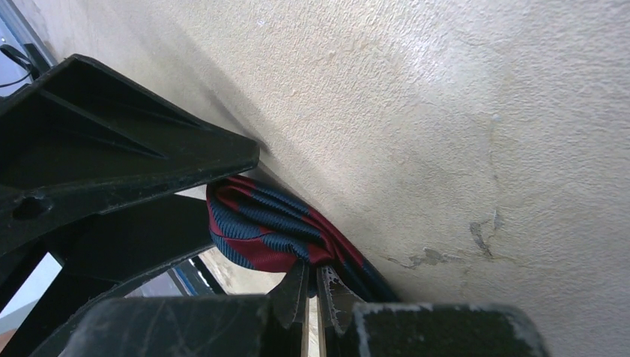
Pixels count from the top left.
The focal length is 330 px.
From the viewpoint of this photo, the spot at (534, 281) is 8.6 cm away.
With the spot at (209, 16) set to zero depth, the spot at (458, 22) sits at -6.7 cm.
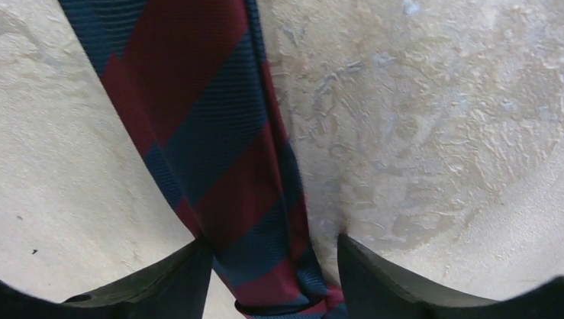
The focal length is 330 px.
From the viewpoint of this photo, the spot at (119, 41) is 8.6 cm away.
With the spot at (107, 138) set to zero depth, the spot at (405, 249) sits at 4.4 cm.
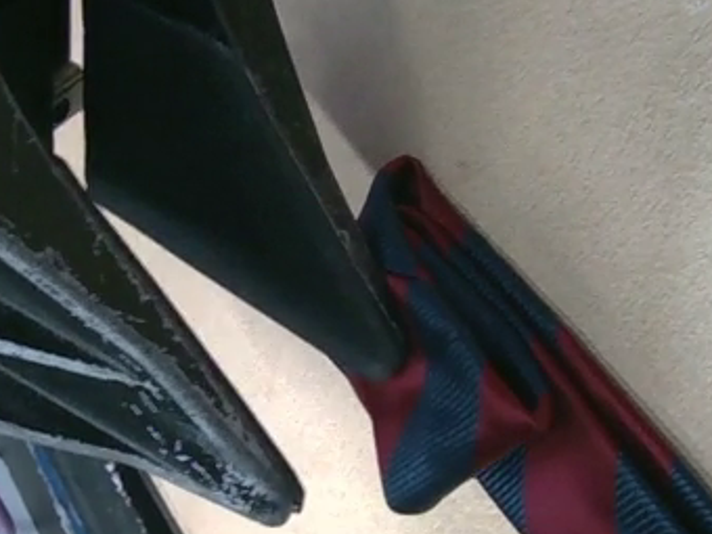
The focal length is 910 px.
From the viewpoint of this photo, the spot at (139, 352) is 13.3 cm away.
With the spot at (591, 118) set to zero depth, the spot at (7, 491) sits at 31.9 cm.
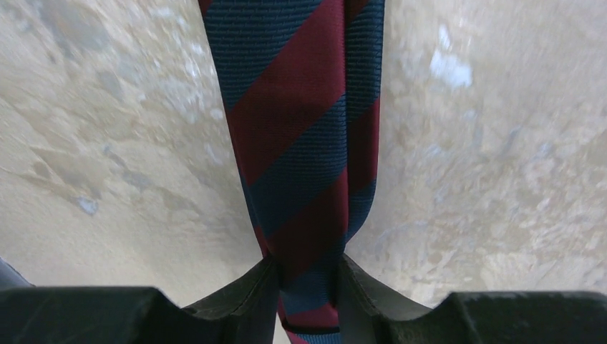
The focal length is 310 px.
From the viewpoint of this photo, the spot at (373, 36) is 8.8 cm away.
